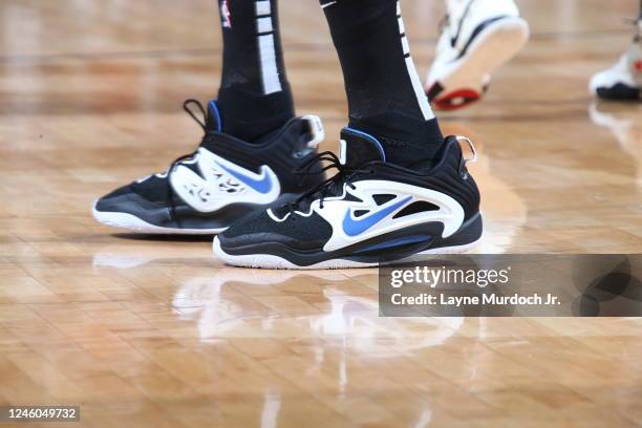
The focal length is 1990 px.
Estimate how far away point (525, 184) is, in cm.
285.3
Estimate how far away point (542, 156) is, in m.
3.050
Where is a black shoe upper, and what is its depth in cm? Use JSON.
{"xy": [350, 173], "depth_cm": 242.0}
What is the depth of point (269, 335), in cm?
215.0
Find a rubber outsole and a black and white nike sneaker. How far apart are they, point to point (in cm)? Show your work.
Rubber outsole: at (323, 264), depth ~ 239.5 cm
Black and white nike sneaker: at (363, 214), depth ~ 239.5 cm
Gap in the image plane ~ 7.7 cm
Depth gap = 239.5 - 239.5 = 0.0 cm
Distance = sqrt(gap in the image plane**2 + depth gap**2) = sqrt(7.7**2 + 0.0**2) = 7.7 cm
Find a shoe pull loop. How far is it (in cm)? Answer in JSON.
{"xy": [464, 157], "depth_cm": 248.5}
